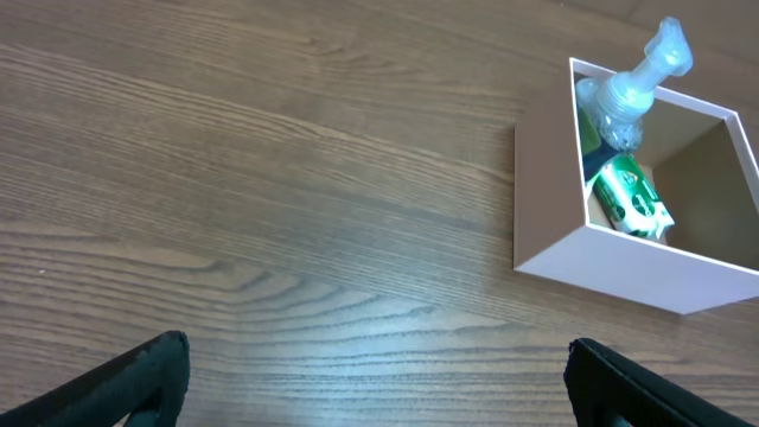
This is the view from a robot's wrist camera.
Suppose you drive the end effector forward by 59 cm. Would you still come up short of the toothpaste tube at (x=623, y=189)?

No

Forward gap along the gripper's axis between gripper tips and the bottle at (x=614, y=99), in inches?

10.2 in

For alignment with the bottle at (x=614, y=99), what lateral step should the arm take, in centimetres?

Right by 19.6 cm

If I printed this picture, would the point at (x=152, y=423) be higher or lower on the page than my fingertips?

Lower

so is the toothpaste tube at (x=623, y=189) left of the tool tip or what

No

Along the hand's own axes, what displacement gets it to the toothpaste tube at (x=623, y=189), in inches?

Right by 10.0 in, down by 3.2 in, forward by 11.9 in

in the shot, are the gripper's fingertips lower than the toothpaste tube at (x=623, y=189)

Yes

